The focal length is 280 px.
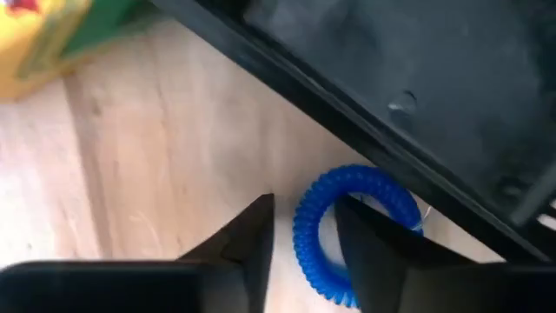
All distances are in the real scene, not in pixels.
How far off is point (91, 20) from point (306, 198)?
83mm

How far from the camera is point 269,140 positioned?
102 mm

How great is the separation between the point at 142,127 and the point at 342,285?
9.3cm

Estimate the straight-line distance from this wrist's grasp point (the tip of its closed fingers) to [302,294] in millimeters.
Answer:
35

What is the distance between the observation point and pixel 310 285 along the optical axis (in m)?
0.10

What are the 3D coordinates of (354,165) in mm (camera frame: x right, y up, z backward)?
(26, -2, -101)

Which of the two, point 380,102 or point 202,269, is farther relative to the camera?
point 380,102

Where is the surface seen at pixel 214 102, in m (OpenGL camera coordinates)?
(-0.024, 0.020, -0.100)

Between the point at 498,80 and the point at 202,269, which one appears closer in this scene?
the point at 202,269

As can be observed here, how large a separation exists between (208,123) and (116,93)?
0.112 feet

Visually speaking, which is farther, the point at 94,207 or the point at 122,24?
the point at 94,207

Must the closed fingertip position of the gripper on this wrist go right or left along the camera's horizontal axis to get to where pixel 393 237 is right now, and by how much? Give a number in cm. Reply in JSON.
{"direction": "right", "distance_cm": 1.8}

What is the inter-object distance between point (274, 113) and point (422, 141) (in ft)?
0.17

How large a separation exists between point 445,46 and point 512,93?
2.9cm

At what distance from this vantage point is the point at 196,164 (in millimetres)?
104

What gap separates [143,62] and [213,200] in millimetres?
55

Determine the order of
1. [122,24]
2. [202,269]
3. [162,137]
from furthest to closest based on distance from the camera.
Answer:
[162,137], [122,24], [202,269]

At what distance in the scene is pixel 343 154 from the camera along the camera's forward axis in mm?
102

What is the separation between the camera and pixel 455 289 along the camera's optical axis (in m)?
0.04

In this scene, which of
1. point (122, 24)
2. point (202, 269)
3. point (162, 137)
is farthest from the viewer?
point (162, 137)

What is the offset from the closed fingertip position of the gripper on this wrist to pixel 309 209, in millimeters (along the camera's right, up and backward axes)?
(0, 1, 9)

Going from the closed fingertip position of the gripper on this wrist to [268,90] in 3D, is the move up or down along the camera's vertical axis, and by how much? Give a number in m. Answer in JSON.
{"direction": "up", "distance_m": 0.043}

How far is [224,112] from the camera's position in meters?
0.10

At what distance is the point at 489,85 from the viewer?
0.10 metres

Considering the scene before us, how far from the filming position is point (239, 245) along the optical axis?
66 millimetres

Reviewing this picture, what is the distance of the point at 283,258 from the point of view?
0.11 metres

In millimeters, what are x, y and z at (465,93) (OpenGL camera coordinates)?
(64, 23, -96)
